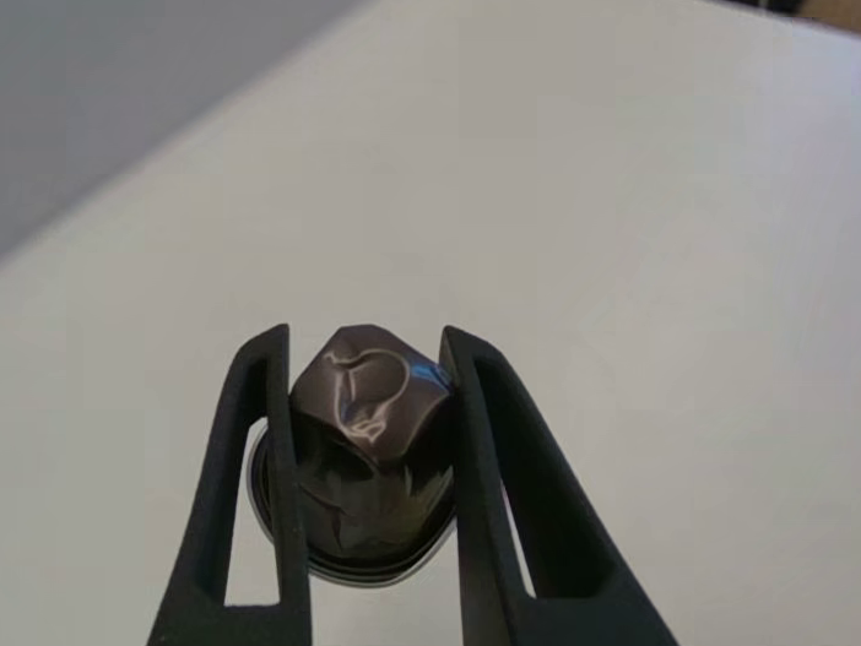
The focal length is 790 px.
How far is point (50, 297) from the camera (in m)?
0.315
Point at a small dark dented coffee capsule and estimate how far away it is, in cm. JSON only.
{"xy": [369, 394], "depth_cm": 10.7}
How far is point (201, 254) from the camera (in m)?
0.327
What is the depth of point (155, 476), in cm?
25.8
